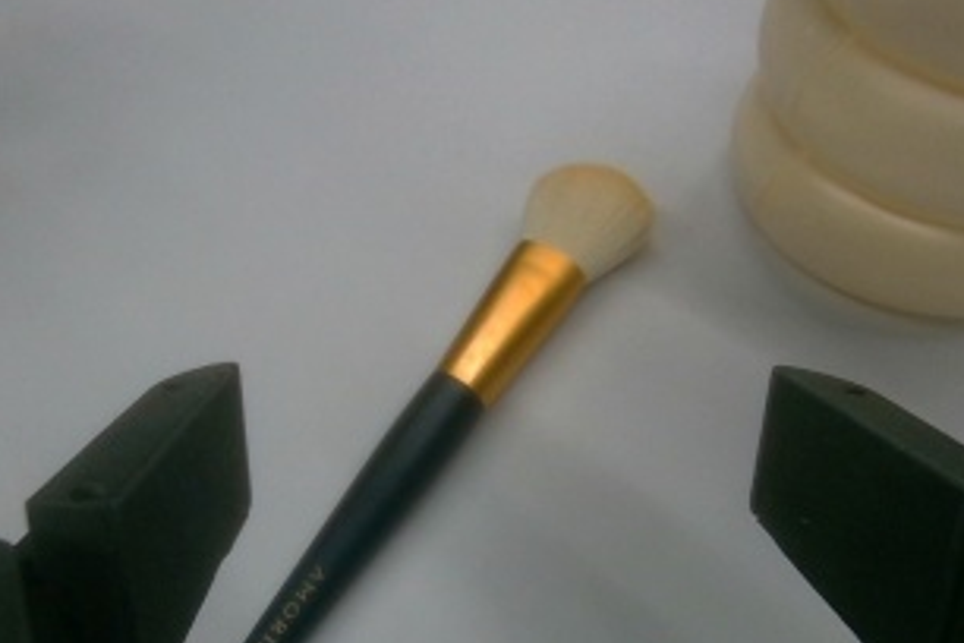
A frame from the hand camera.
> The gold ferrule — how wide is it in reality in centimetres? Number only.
1.9
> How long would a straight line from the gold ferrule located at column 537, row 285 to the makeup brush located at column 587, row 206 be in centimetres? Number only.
2.5
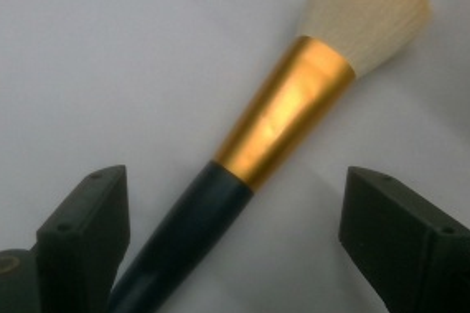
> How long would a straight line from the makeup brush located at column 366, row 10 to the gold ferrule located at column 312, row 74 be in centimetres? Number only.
2.1
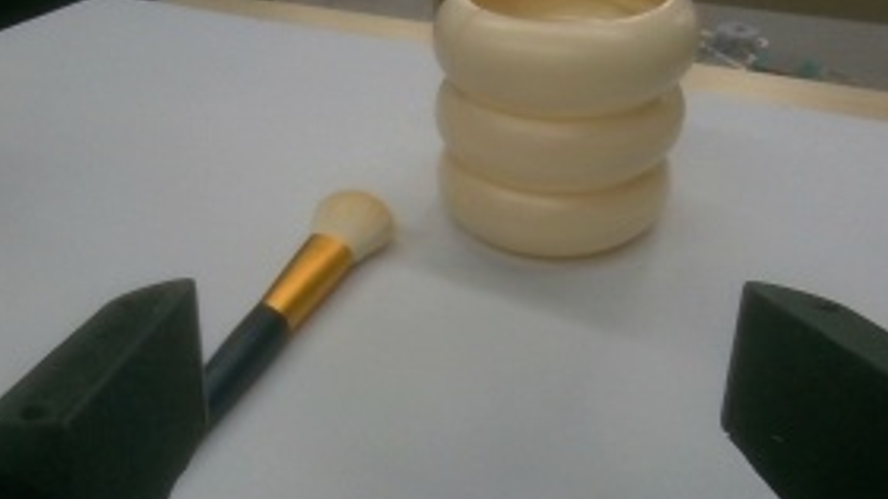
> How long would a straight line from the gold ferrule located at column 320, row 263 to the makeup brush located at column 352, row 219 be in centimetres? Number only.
2.6
